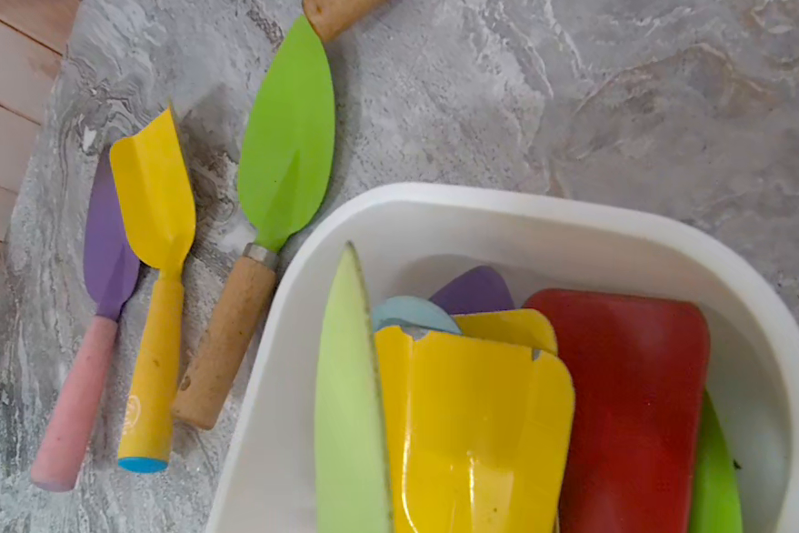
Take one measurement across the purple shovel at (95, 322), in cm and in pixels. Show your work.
True size: about 16.7 cm
Edges: (59, 491), (120, 209)
Apparent size = sqrt((120 - 59)^2 + (491 - 209)^2) = 289 px
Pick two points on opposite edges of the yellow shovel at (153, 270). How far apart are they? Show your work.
True size: about 20.0 cm
Edges: (150, 122), (159, 471)
Apparent size = sqrt((159 - 150)^2 + (471 - 122)^2) = 349 px
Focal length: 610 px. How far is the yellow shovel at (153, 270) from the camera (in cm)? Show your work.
Distance = focal length * true size / apparent size = 610 * 20.0 / 349 = 35.0 cm
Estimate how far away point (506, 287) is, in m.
0.21
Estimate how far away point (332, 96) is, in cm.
29.5
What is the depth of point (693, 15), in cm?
20.9
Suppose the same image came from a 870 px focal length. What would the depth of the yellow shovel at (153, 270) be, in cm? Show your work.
Distance = focal length * true size / apparent size = 870 * 20.0 / 349 = 49.9 cm
